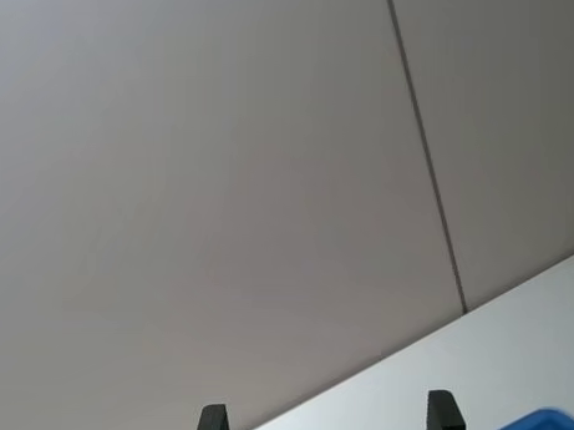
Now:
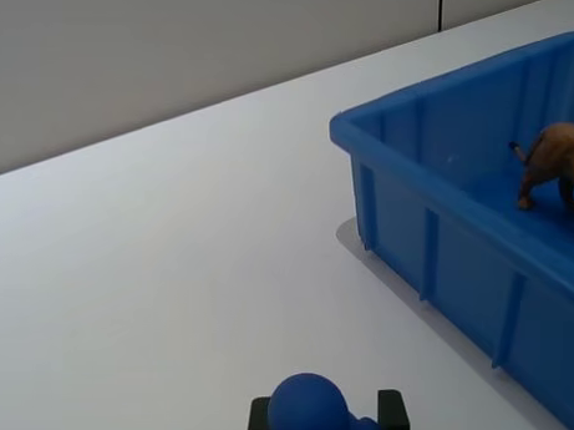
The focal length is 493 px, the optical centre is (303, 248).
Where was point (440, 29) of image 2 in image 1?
[464, 310]
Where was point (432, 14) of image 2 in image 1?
[455, 299]
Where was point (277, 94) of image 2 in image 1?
[325, 407]
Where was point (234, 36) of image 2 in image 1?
[286, 364]
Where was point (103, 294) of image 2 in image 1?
out of view
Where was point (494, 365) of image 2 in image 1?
out of view
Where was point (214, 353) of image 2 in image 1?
out of view
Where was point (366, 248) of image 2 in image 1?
out of view
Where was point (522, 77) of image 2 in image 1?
out of view
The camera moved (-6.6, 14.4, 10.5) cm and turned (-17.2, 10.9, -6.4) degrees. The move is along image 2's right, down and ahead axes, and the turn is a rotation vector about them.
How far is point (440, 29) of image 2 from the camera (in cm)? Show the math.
In image 1: (464, 310)
Lens distortion: small
Without the rotation = (464, 310) rotated by (17.2, -10.9, 6.4) degrees = (366, 173)
Disparity in y = 173 - 29 = 144 px
Pixels from centre = 173 - 248 = -75 px
Depth = (focal length · move down - pixels from centre · move ahead) / disparity = (493 · 14.4 - (-75) · 10.5) / 144 = (7099.2 - (-787.5)) / 144 = 7886.7 / 144 = 54.8 cm
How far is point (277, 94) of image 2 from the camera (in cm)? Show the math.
In image 1: (325, 407)
Lens distortion: small
Without the rotation = (325, 407) rotated by (17.2, -10.9, 6.4) degrees = (222, 251)
Disparity in y = 251 - 94 = 157 px
Pixels from centre = 251 - 248 = 3 px
Depth = (focal length · move down - pixels from centre · move ahead) / disparity = (493 · 14.4 - 3 · 10.5) / 157 = (7099.2 - 31.5) / 157 = 7067.7 / 157 = 45.0 cm
